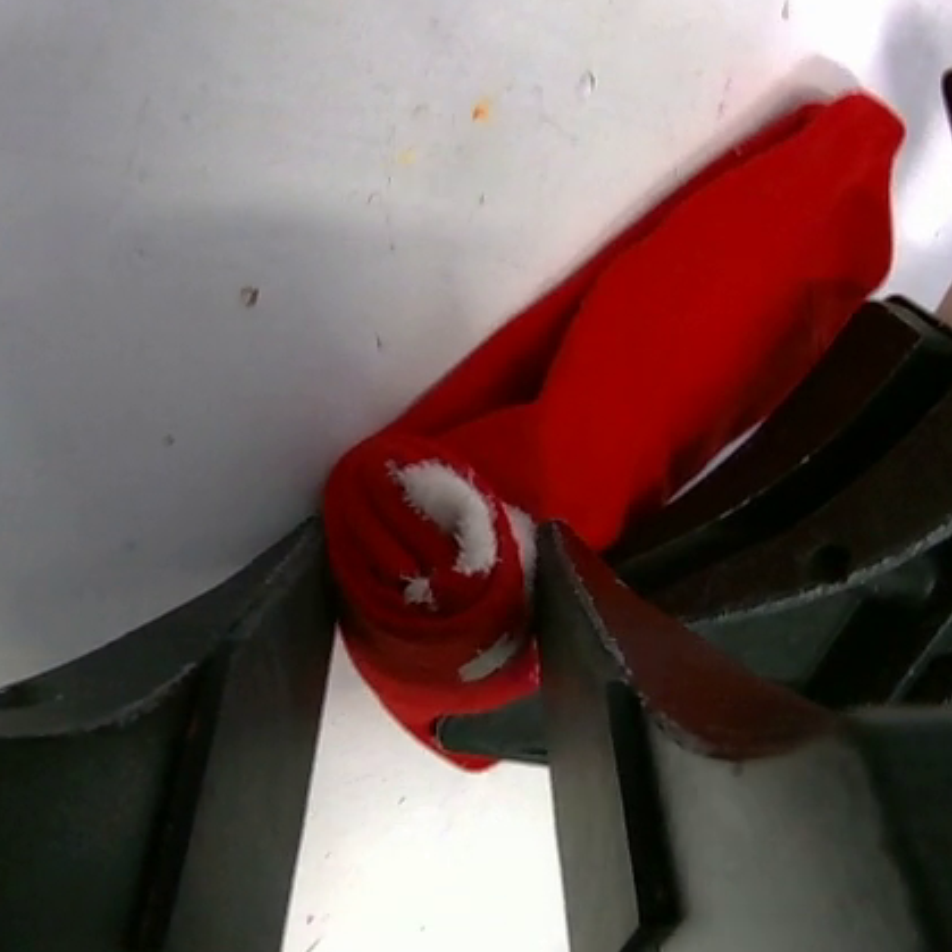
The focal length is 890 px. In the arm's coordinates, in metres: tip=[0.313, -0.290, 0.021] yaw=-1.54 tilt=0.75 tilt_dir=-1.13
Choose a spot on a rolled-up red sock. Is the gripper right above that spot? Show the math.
Rolled-up red sock: pixel (585, 412)
Spot straight below the gripper: (385, 495)
Offset right in the picture ≈ 0.036 m
Offset up in the picture ≈ 0.009 m
Picture right, in the arm's axes = (cos(yaw), sin(yaw)) = (cos(-1.54), sin(-1.54)) = (0.031, -1.000)
Picture up, in the arm's axes = (-sin(yaw), cos(yaw)) = (1.000, 0.031)
Move = offset right × picture right + offset up × picture up = 0.036 × (0.031, -1.000) + 0.009 × (1.000, 0.031) = (0.010, -0.036) m
Target = tip + move = (0.313, -0.290) + (0.010, -0.036) = (0.323, -0.326) m
Length of the move = √(0.010² + (-0.036)²) = 0.037 m
Lined up (within 0.02 m)? 0.037 ≥ 0.02, so no
